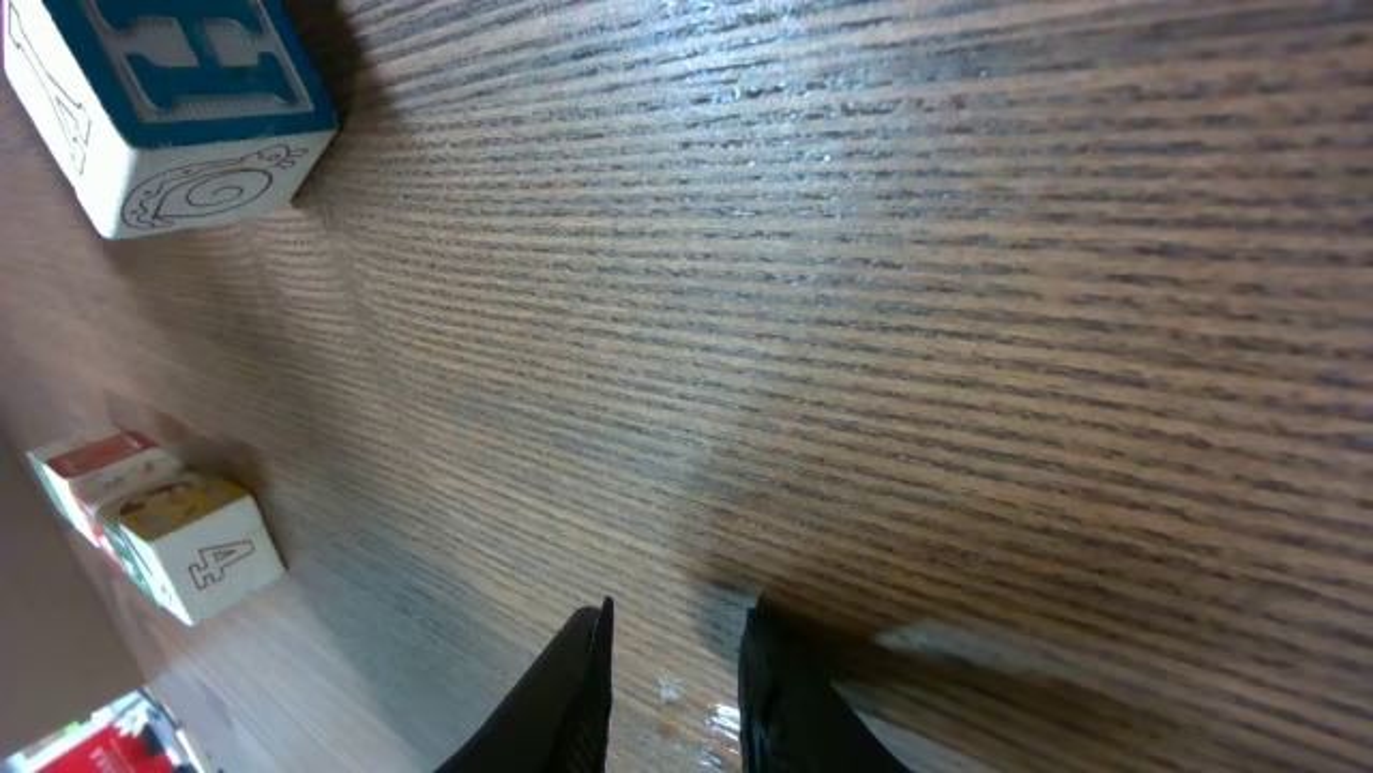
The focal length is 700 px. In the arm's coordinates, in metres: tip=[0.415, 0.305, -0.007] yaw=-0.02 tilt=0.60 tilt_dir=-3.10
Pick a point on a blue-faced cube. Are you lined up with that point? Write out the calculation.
Blue-faced cube: at (168, 89)
Where the gripper would land, going straight down: (709, 606)
Error right in the picture ≈ -0.074 m
Error up in the picture ≈ 0.068 m
Picture right, in the arm's axes = (cos(yaw), sin(yaw)) = (cos(-0.02), sin(-0.02)) = (1.000, -0.020)
Picture up, in the arm's axes = (-sin(yaw), cos(yaw)) = (0.020, 1.000)
Move = error right × picture right + error up × picture up = -0.074 × (1.000, -0.020) + 0.068 × (0.020, 1.000) = (-0.073, 0.069) m
Goal = tip + move = (0.415, 0.305) + (-0.073, 0.069) = (0.342, 0.374) m
Length of the move = √((-0.073)² + 0.069²) = 0.100 m
Lined up (within 0.02 m)? 0.100 ≥ 0.02, so no
